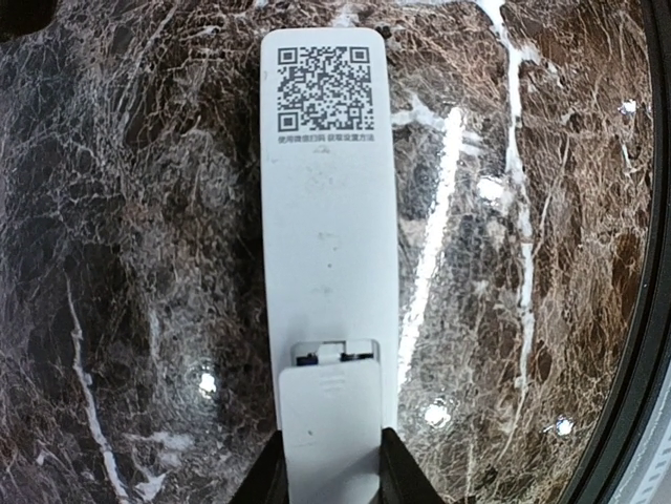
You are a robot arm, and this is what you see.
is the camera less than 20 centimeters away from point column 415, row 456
Yes.
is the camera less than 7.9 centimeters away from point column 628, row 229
No.
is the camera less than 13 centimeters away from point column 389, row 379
Yes.
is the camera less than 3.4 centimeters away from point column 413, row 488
No.
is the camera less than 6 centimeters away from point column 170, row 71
No.
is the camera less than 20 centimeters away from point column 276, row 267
Yes.
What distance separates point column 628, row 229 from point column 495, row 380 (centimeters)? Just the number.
9.8
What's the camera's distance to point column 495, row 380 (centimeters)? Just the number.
12.3
